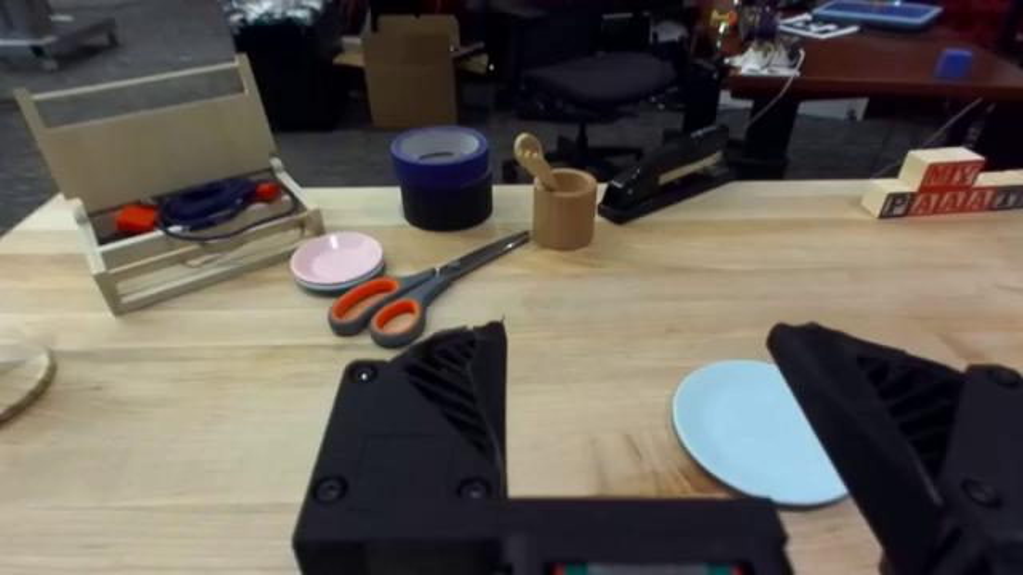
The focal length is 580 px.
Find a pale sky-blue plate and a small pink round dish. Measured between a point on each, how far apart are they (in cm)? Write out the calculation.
Pale sky-blue plate: pixel (744, 432), depth: about 37.0 cm
Small pink round dish: pixel (339, 256), depth: about 53.0 cm
Difference across the image: about 32.7 cm
Depth difference = 53.0 - 37.0 = 16.0 cm
Total distance = sqrt(difference across the image^2 + depth difference^2) = sqrt(32.7^2 + 16.0^2) = 36.4 cm
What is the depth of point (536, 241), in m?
0.563
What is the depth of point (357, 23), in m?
3.409
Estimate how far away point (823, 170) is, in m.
2.612
